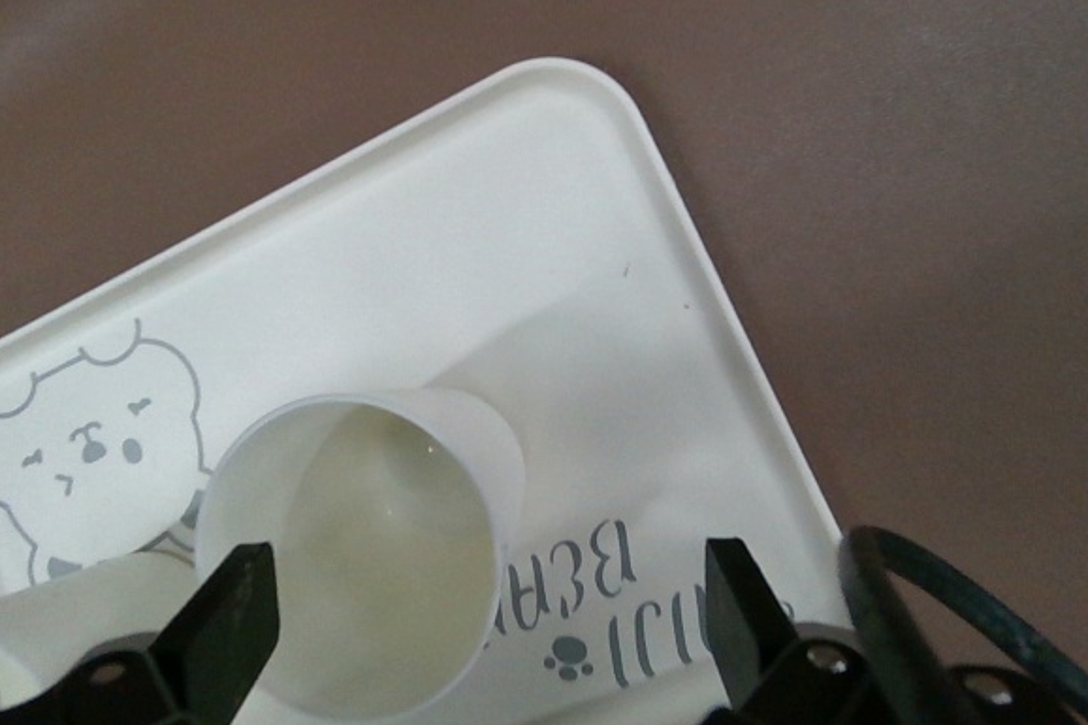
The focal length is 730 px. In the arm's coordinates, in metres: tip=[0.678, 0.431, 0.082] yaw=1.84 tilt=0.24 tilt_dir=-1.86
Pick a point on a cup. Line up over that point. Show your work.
Cup: pixel (384, 498)
Going straight down, the gripper lands at: (552, 464)
Offset right in the image ~ -0.055 m
Offset up in the image ~ -0.010 m
Image right, in the arm's axes = (cos(yaw), sin(yaw)) = (cos(1.84), sin(1.84)) = (-0.266, 0.964)
Image up, in the arm's axes = (-sin(yaw), cos(yaw)) = (-0.964, -0.266)
Move = offset right * image right + offset up * image up = -0.055 * (-0.266, 0.964) + (-0.010) * (-0.964, -0.266) = (0.024, -0.050) m
Target = tip + move = (0.678, 0.431) + (0.024, -0.050) = (0.702, 0.381) m
Distance to move = sqrt(0.024**2 + (-0.050)**2) = 0.055 m
Lined up already (within 0.02 m)? 0.055 >= 0.02, so no
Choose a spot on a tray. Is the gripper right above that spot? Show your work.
Tray: pixel (505, 249)
Going straight down, the gripper lands at: (552, 464)
Offset right in the image ~ -0.015 m
Offset up in the image ~ 0.073 m
Image right, in the arm's axes = (cos(yaw), sin(yaw)) = (cos(1.84), sin(1.84)) = (-0.266, 0.964)
Image up, in the arm's axes = (-sin(yaw), cos(yaw)) = (-0.964, -0.266)
Move = offset right * image right + offset up * image up = -0.015 * (-0.266, 0.964) + 0.073 * (-0.964, -0.266) = (-0.066, -0.034) m
Target = tip + move = (0.678, 0.431) + (-0.066, -0.034) = (0.612, 0.397) m
Distance to move = sqrt((-0.066)**2 + (-0.034)**2) = 0.074 m
Lined up (within 0.02 m)? 0.074 >= 0.02, so no
